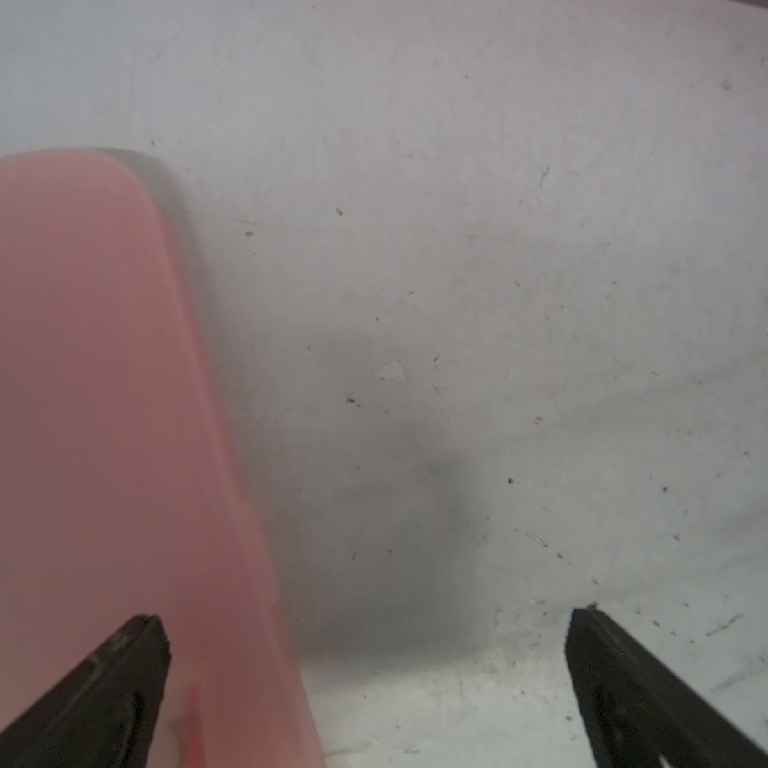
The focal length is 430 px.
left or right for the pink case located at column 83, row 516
Left, as far as I can tell.
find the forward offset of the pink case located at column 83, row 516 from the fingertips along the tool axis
About 2.4 centimetres along the axis.
